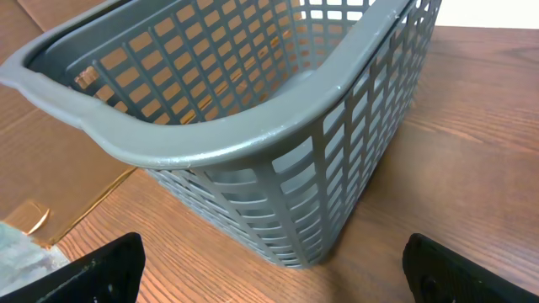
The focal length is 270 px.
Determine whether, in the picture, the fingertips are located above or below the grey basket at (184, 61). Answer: Below
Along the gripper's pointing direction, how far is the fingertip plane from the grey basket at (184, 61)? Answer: 12.5 in
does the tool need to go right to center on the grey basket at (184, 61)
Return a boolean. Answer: False
